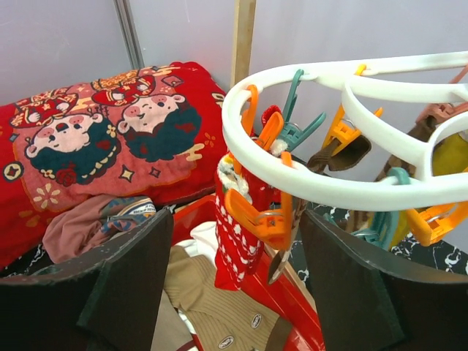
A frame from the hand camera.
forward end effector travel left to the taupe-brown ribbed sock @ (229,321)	1.8in
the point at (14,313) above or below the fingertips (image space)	below
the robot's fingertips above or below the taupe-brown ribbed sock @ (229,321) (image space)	above
